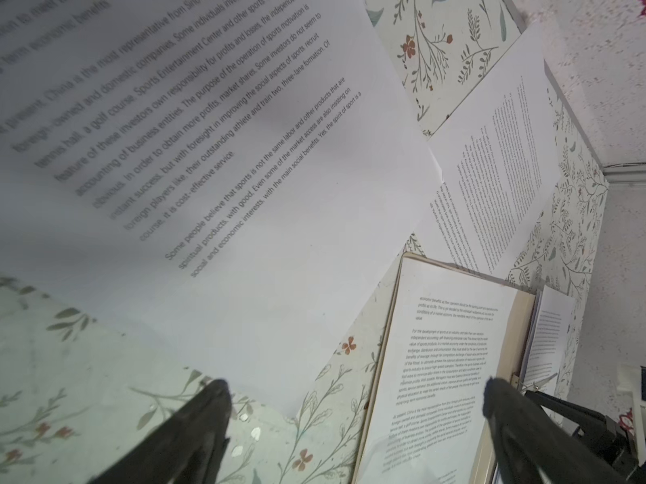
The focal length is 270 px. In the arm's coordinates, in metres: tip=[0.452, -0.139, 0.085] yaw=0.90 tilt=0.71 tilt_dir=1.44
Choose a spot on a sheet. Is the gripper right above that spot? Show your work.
Sheet: at (453, 308)
Where the gripper would land: (275, 317)
Gap right in the image ≈ 0.180 m
Gap up in the image ≈ -0.035 m, after correcting for the viewing angle (in raw pixels, the point is above the landing spot)
Image right, in the arm's axes = (cos(yaw), sin(yaw)) = (cos(0.90), sin(0.90)) = (0.622, 0.783)
Image up, in the arm's axes = (-sin(yaw), cos(yaw)) = (-0.783, 0.622)
Move = gap right × image right + gap up × image up = 0.180 × (0.622, 0.783) + (-0.035) × (-0.783, 0.622) = (0.139, 0.119) m
Target = tip + move = (0.452, -0.139) + (0.139, 0.119) = (0.591, -0.020) m
Distance to move = √(0.139² + 0.119²) = 0.183 m
Lined up (within 0.02 m)? 0.183 ≥ 0.02, so no
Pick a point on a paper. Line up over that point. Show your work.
Paper: at (219, 175)
Where the gripper would land: (275, 317)
Gap right in the image ≈ -0.025 m
Gap up in the image ≈ 0.076 m
Image right, in the arm's axes = (cos(yaw), sin(yaw)) = (cos(0.90), sin(0.90)) = (0.622, 0.783)
Image up, in the arm's axes = (-sin(yaw), cos(yaw)) = (-0.783, 0.622)
Move = gap right × image right + gap up × image up = -0.025 × (0.622, 0.783) + 0.076 × (-0.783, 0.622) = (-0.075, 0.028) m
Target = tip + move = (0.452, -0.139) + (-0.075, 0.028) = (0.377, -0.111) m
Distance to move = √((-0.075)² + 0.028²) = 0.080 m
Lined up before moving (within 0.02 m)? 0.080 ≥ 0.02, so no
